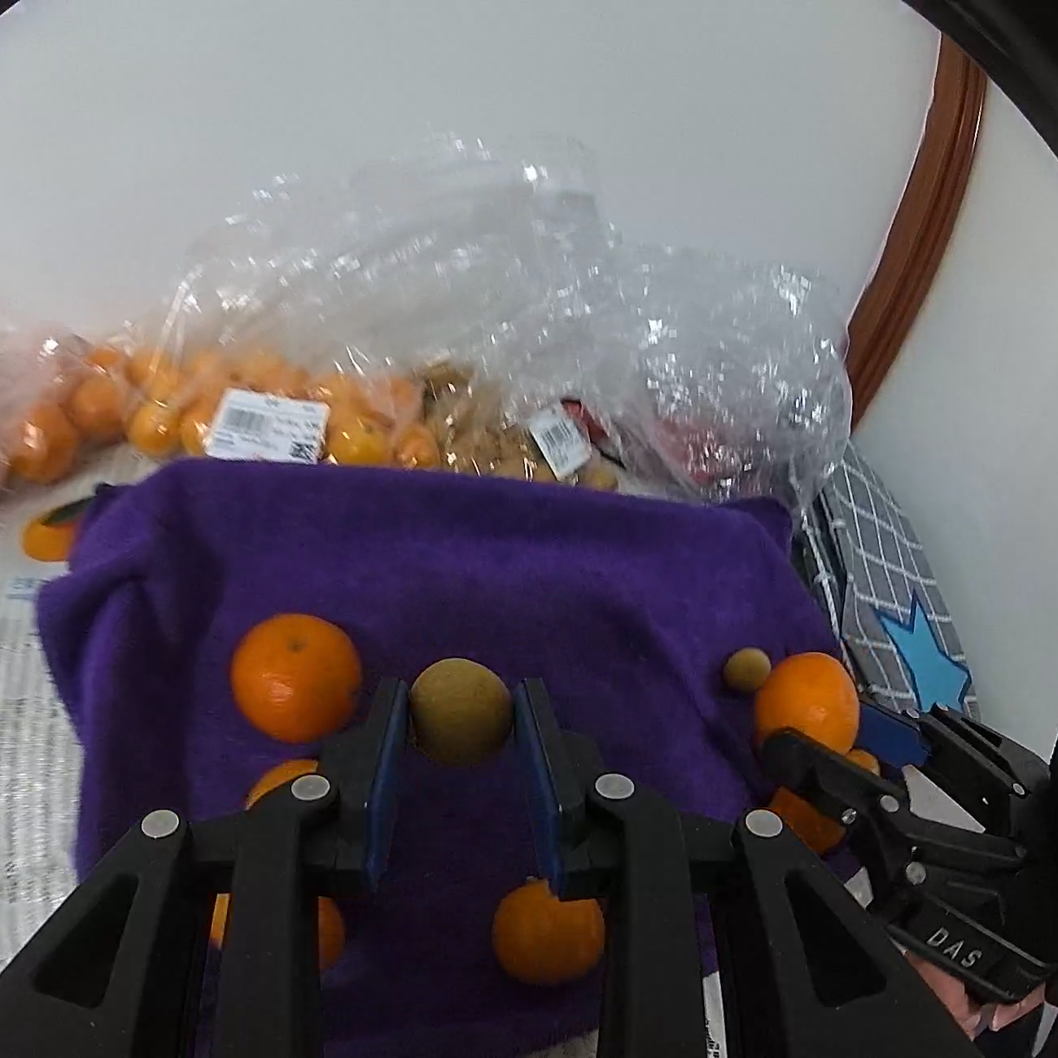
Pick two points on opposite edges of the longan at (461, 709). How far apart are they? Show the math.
True span ≈ 2.6 cm
Opposite edges: (457, 658), (467, 763)
Span in pixels = √((467 - 457)² + (763 - 658)²) = 105 px
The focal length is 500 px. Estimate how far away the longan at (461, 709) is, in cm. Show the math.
Distance = focal length × true span / span in pixels = 500 × 2.6 / 105 = 12.4 cm
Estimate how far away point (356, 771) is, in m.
0.085
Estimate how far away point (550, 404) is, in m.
0.274
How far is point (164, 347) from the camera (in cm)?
21.3
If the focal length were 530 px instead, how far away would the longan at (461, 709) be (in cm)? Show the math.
Distance = focal length × true span / span in pixels = 530 × 2.6 / 105 = 13.1 cm
